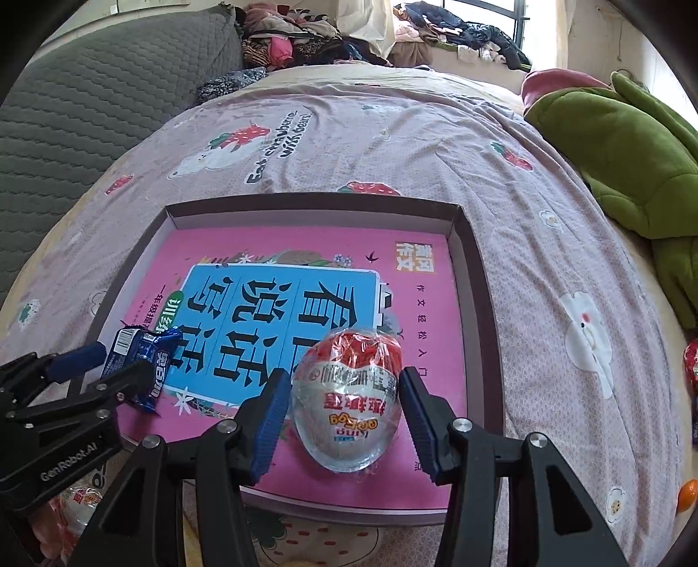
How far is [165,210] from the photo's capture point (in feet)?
0.758

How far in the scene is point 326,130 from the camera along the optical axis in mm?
353

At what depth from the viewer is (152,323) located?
0.603ft

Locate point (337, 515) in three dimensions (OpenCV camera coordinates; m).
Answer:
(-0.005, 0.100, 0.098)

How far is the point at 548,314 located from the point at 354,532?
0.210 meters

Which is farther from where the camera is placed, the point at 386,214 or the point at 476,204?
the point at 476,204

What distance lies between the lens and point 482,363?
5.68 inches

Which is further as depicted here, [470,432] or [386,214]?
[386,214]

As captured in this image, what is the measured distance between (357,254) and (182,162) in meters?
0.368

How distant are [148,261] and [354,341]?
235 millimetres

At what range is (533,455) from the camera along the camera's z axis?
5.3cm

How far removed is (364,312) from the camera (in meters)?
0.183

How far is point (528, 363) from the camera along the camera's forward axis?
15.6cm

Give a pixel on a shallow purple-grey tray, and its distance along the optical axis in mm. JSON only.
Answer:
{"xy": [306, 201], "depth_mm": 223}

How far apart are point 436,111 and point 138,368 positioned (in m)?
0.597

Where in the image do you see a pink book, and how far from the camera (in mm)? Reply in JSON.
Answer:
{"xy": [306, 244], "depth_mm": 221}

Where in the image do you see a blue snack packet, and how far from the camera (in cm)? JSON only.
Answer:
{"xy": [140, 349], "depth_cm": 14.2}

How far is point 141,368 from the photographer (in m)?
0.132

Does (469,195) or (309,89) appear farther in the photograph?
(309,89)

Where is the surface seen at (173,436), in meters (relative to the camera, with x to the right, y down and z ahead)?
(-0.115, 0.087, 0.135)
